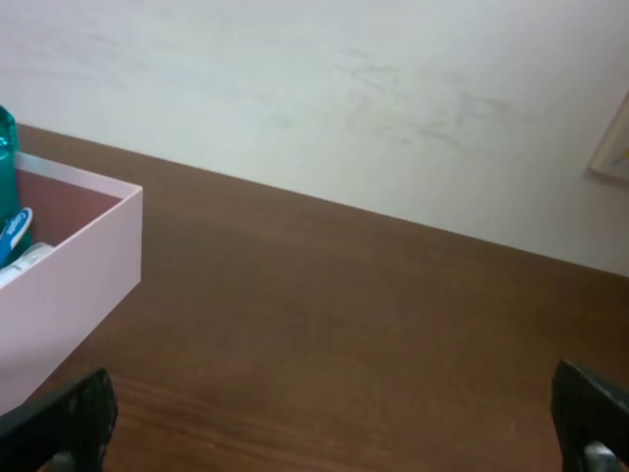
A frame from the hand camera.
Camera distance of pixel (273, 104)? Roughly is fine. ~23 in.
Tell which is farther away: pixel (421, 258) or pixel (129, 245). Pixel (421, 258).
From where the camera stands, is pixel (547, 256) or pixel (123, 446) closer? Pixel (123, 446).
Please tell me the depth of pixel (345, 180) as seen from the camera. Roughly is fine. ~24 in.
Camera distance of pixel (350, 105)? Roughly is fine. ~22 in.
